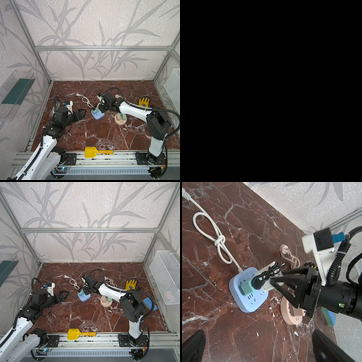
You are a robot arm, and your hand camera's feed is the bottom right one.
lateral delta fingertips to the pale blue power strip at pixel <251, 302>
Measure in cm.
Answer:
1.7 cm to the left
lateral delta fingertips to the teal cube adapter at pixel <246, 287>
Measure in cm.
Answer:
2.6 cm to the left
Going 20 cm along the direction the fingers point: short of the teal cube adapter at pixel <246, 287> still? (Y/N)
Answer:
N
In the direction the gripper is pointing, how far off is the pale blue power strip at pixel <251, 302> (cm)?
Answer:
15.5 cm
